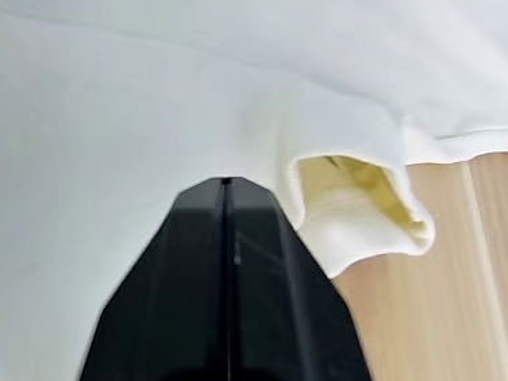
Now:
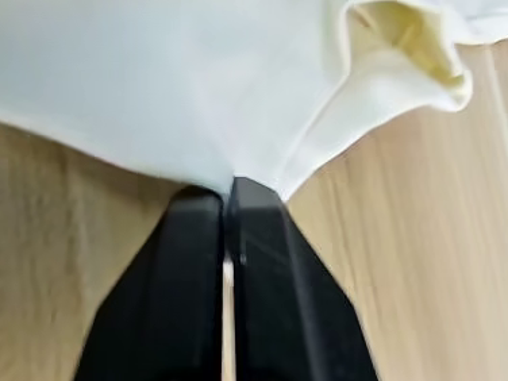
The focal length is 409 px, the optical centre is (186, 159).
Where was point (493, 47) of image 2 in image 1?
[471, 163]
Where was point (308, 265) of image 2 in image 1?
on the gripper
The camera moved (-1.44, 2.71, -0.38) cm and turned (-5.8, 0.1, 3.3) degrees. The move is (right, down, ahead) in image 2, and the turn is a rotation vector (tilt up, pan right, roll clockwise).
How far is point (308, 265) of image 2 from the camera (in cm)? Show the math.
Same point in image 1: it moves with the camera, so can't triangulate
Depth ≈ 6.5 cm
